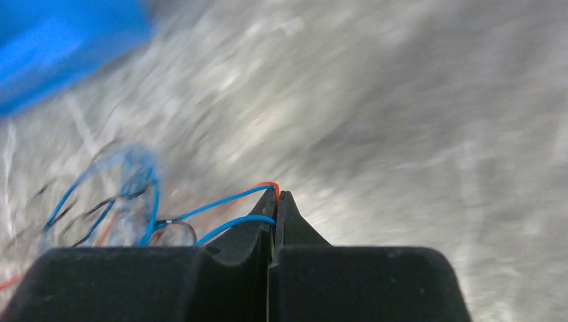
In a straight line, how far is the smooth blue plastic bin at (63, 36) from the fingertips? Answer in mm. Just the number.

115

